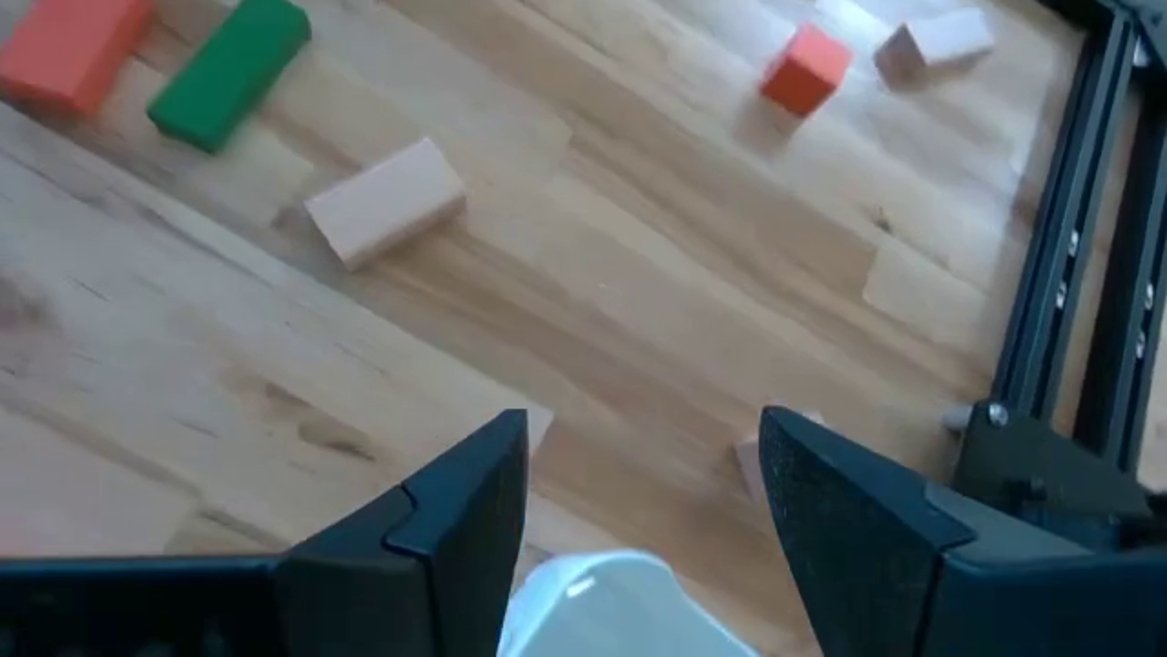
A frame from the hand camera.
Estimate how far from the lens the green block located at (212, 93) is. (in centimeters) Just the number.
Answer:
24.6
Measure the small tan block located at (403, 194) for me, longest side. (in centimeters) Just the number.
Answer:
6.1
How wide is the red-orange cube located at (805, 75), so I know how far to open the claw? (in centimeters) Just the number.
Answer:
3.4
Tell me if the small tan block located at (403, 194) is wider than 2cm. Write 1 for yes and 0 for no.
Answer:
1
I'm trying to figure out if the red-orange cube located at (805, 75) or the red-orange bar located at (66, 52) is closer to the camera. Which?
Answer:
red-orange bar
